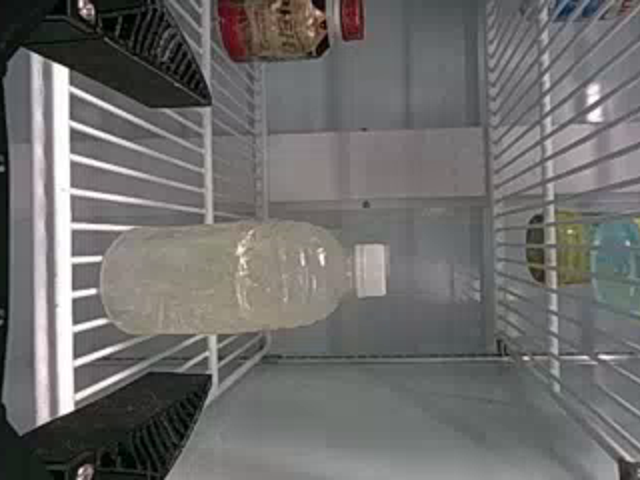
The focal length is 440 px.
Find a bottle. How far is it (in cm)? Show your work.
Pixel: (241, 277)
Endpoints: (102, 280), (384, 274)
Size in the image = √((384 − 102)² + (280 − 274)²) = 282 px
Real size ≈ 14.9 cm
Depth = focal length × real size / size in the image = 440 × 14.9 / 282 = 23.2 cm
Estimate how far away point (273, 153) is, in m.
0.533
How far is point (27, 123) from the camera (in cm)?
58.2
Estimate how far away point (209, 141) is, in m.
0.355
